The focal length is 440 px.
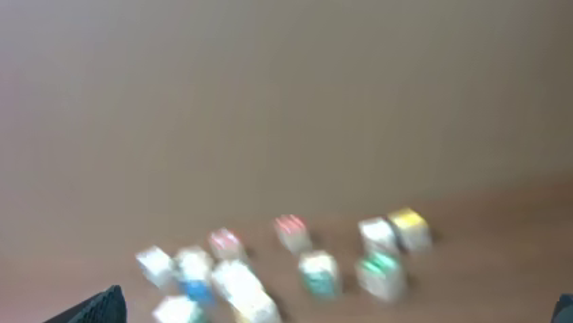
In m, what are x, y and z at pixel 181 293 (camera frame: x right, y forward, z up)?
(-0.128, 0.568, -0.164)

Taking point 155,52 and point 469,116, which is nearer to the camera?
point 469,116

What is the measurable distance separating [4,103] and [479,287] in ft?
2.31

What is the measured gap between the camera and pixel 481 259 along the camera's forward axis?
1.449 feet

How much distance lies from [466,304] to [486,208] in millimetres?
186

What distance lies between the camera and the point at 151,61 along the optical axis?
63.0 centimetres

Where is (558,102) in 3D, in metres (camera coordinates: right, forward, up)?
(0.355, 0.533, 0.077)

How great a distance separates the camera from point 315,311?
45.1 cm

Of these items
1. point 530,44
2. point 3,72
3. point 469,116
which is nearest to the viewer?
point 530,44

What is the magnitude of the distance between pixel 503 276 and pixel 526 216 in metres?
0.12

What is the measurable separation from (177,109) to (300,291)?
1.044ft

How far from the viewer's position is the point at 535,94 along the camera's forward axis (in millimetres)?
536

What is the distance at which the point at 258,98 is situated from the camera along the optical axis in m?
0.62

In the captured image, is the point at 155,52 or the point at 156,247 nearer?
the point at 155,52

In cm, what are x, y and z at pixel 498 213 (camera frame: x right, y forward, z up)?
(26.0, 51.2, -6.4)

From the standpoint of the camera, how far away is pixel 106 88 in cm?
65.9

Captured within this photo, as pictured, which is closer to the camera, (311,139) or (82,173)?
(311,139)

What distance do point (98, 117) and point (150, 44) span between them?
0.469 feet

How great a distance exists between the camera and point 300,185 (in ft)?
2.15

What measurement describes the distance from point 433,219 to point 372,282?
15.8 cm

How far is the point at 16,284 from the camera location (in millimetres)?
758

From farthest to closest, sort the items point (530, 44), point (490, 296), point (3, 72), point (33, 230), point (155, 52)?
point (33, 230) > point (3, 72) > point (155, 52) > point (530, 44) > point (490, 296)

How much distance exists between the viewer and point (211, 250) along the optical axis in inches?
26.08
